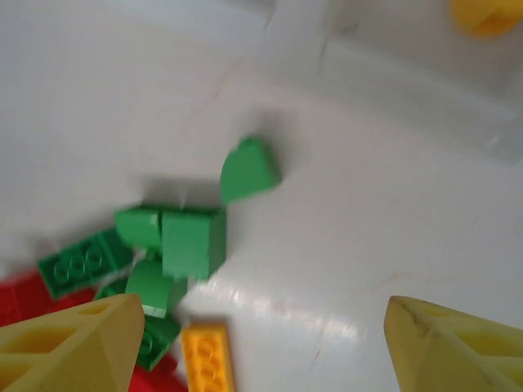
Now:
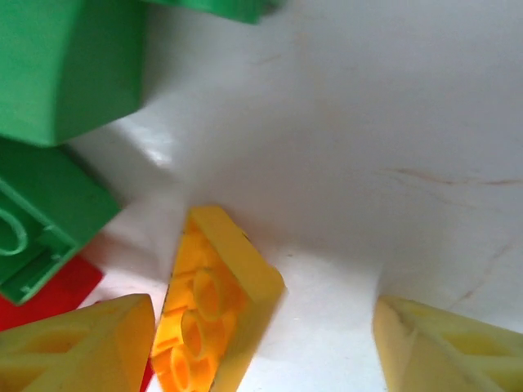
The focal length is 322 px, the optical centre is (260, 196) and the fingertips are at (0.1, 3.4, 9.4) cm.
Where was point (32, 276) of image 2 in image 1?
[152, 357]
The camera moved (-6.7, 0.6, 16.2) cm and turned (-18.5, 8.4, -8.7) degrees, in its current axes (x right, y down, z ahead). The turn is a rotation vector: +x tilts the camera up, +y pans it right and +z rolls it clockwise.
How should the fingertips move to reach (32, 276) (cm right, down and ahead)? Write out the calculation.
Match in image 1: (152, 357)
Lens distortion: small
Corrected for the turn = (152, 357) rotated by (18.5, -8.4, 8.7) degrees = (94, 227)
Parallax in x = 94 − 32 = 62 px
Pixels from centre = 94 − 260 = -166 px
Depth = (focal length × move right − pixels from centre × move ahead) / parallax = (322 × (-6.7) − (-166) × 16.2) / 62 = (-2157.4 − (-2689.2)) / 62 = 531.8 / 62 = 8.6 cm
Right of the camera = (x − centre x) × depth / focal length = (32 − 260) × 8.6 / 322 = -6.1 cm
Down from the camera = (y − centre y) × depth / focal length = (276 − 196) × 8.6 / 322 = 2.1 cm
Offset = (right, down, depth) − fingertips = (-6.1, 2.1, 8.6) − (0.1, 3.4, 9.4) = (-6.2, -1.3, -0.8) cm
Would the fingertips close on that exact spot? no
